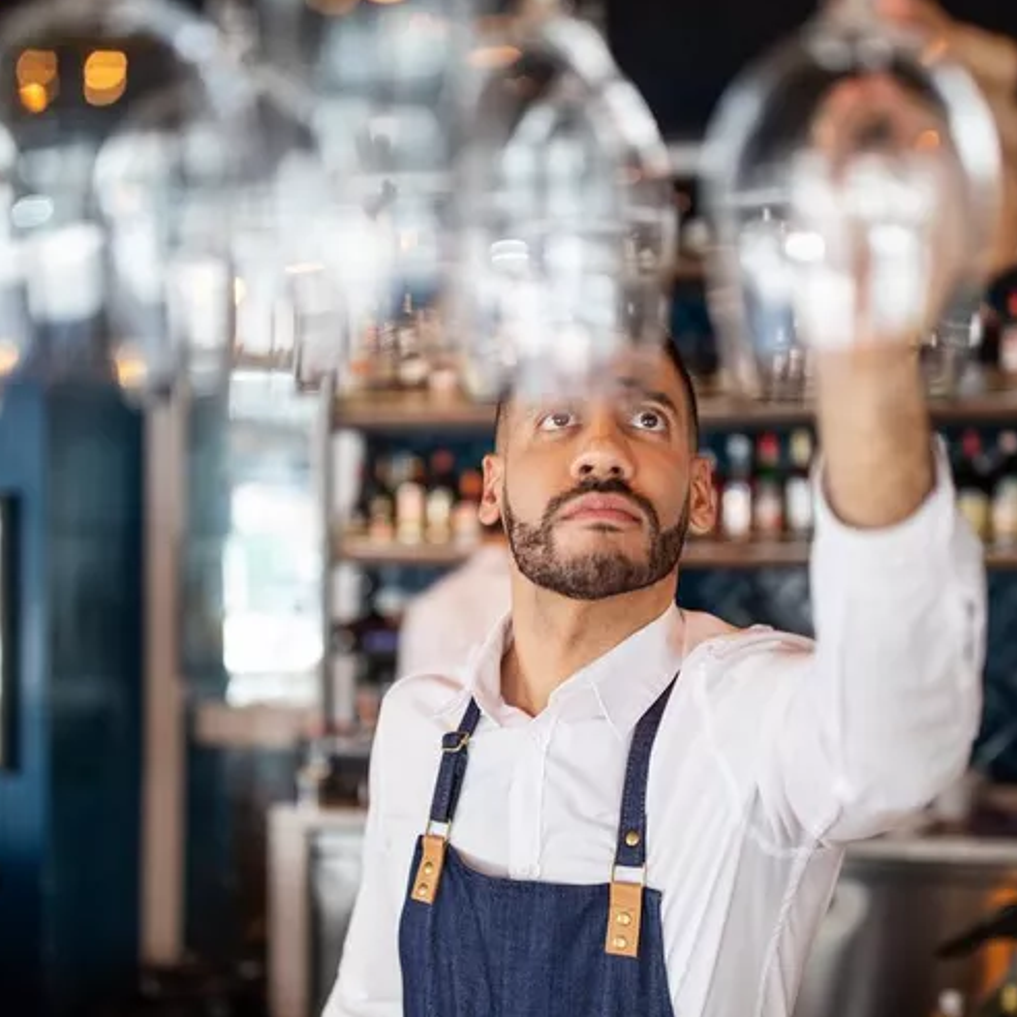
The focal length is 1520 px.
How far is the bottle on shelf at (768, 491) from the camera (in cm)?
484.0
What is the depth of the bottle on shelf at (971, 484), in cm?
477.3
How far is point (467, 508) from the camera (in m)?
5.016
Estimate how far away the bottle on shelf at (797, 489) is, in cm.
483.2
